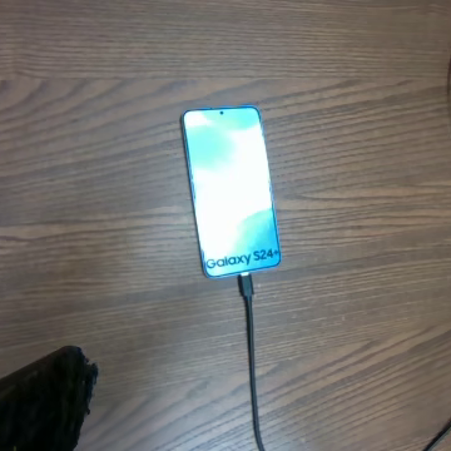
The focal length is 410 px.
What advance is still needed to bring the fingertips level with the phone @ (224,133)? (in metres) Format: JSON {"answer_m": 0.313}
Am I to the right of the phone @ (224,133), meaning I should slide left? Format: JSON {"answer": true}
